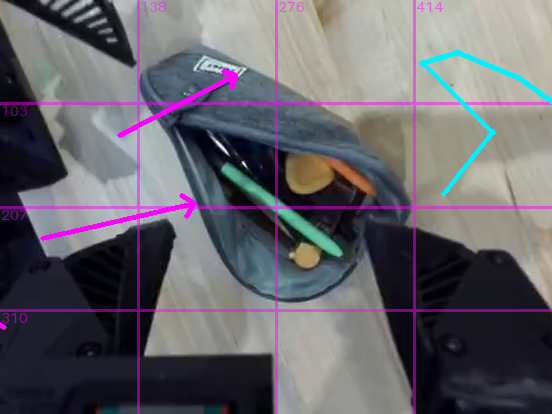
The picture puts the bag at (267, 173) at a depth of 33.7 cm.
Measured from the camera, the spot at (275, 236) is 34.2 cm away.
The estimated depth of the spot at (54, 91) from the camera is 41.0 cm.
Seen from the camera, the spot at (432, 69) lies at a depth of 32.4 cm.
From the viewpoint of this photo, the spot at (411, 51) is 32.5 cm away.
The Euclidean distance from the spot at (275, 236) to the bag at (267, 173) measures 5.2 cm.
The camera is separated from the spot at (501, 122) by 32.0 cm.
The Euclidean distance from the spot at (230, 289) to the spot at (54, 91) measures 26.2 cm.
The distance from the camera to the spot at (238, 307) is 40.9 cm.
